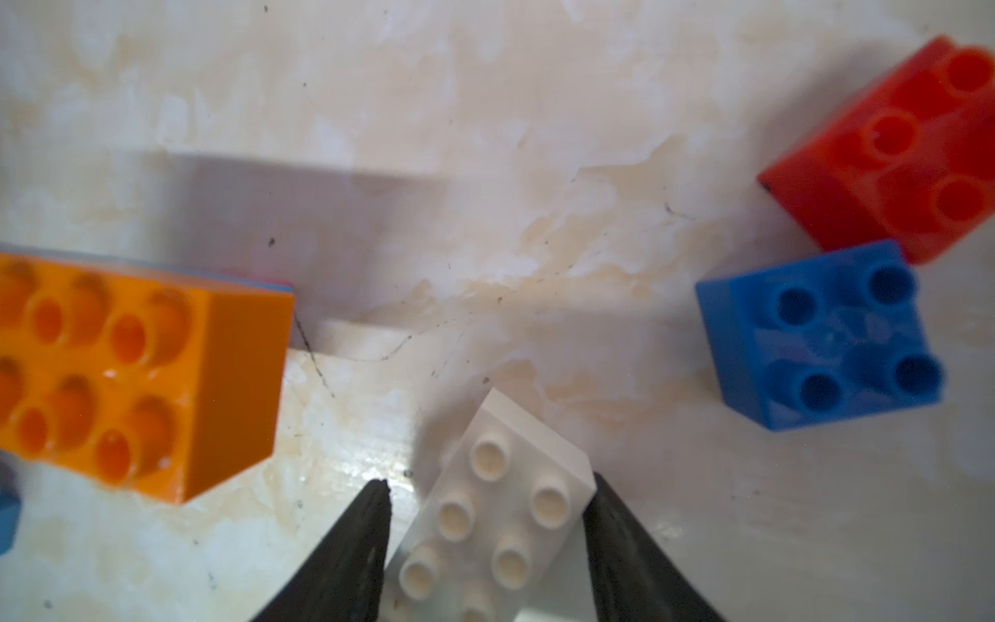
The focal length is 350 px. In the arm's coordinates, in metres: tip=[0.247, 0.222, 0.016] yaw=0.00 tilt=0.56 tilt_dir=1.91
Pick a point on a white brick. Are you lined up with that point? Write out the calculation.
White brick: at (500, 517)
Spot straight below the gripper: (488, 500)
Gap right in the picture ≈ 0.006 m
Gap up in the picture ≈ 0.003 m
Picture right, in the arm's axes = (cos(yaw), sin(yaw)) = (cos(0.00), sin(0.00)) = (1.000, 0.000)
Picture up, in the arm's axes = (-sin(yaw), cos(yaw)) = (0.000, 1.000)
Move = gap right * picture right + gap up * picture up = 0.006 * (1.000, 0.000) + 0.003 * (0.000, 1.000) = (0.006, 0.003) m
New position = tip + move = (0.247, 0.222) + (0.006, 0.003) = (0.253, 0.225) m
Length of the move = sqrt(0.006^2 + 0.003^2) = 0.007 m
Lined up (within 0.02 m)? 0.007 < 0.02, so yes
